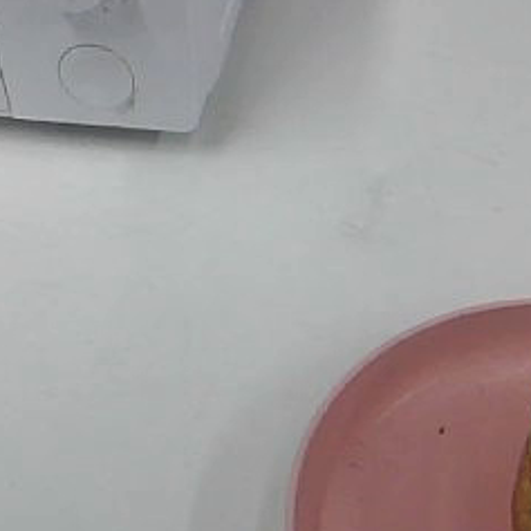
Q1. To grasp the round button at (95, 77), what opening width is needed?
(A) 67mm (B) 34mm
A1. B

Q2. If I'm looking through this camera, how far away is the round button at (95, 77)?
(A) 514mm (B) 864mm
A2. A

